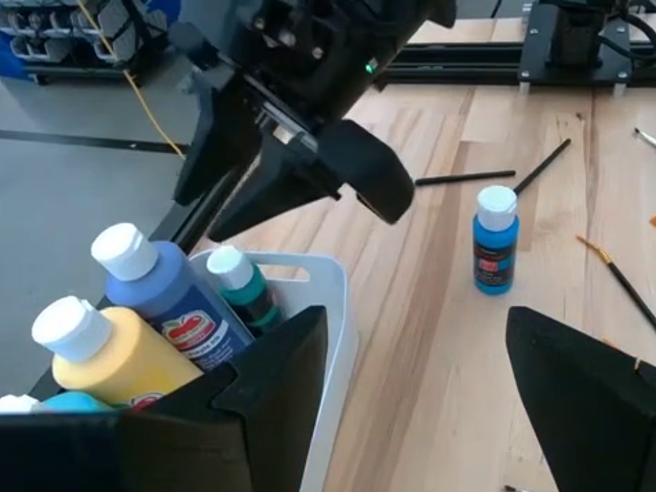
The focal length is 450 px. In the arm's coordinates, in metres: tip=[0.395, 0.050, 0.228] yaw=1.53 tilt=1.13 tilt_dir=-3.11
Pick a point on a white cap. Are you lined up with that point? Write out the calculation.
White cap: at (123, 250)
Where the gripper would land if lowered straight down: below the image
Gap right in the image: about -0.163 m
Gap up in the image: about 0.107 m
Image right, in the arm's axes = (cos(yaw), sin(yaw)) = (cos(1.53), sin(1.53)) = (0.041, 0.999)
Image up, in the arm's axes = (-sin(yaw), cos(yaw)) = (-0.999, 0.041)
Move = gap right * image right + gap up * image up = -0.163 * (0.041, 0.999) + 0.107 * (-0.999, 0.041) = (-0.114, -0.158) m
Goal = tip + move = (0.395, 0.050) + (-0.114, -0.158) = (0.281, -0.108) m
Distance to move = sqrt((-0.114)^2 + (-0.158)^2) = 0.195 m
Lined up (within 0.02 m)? 0.195 >= 0.02, so no
